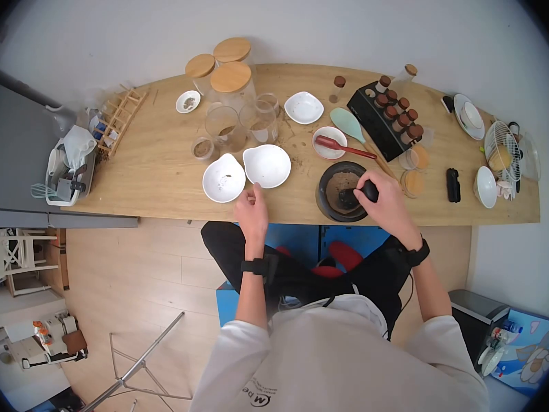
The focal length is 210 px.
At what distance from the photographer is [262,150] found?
0.512m

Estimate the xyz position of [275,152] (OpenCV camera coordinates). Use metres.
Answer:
(0.004, -0.132, 0.511)

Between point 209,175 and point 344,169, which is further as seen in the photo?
point 209,175

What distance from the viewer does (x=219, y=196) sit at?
0.547 meters

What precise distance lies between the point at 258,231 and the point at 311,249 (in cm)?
66.9

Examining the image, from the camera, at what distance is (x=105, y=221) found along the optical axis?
1216 millimetres

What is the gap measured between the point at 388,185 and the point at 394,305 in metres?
0.408

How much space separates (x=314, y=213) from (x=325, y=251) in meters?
0.564

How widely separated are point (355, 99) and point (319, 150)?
0.189 m

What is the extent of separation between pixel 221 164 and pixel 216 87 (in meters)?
0.202

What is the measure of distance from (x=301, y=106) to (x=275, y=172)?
0.708ft

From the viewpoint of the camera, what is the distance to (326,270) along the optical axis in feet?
2.128

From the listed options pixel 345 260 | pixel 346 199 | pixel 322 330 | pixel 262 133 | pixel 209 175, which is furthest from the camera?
pixel 345 260

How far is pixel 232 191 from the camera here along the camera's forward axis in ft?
1.805

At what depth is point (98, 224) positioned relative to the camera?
4.002 ft

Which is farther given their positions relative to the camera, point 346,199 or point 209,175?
point 209,175

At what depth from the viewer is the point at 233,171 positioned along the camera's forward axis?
21.38 inches

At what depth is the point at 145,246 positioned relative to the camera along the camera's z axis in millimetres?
1310

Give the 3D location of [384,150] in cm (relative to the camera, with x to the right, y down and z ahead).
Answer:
(30.6, -15.5, 51.4)

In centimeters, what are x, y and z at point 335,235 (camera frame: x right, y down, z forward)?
(30.9, 15.0, 103.0)

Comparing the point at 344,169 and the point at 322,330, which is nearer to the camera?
the point at 322,330

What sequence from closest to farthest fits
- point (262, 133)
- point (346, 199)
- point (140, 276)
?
1. point (346, 199)
2. point (262, 133)
3. point (140, 276)

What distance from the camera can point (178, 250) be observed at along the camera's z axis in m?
1.281
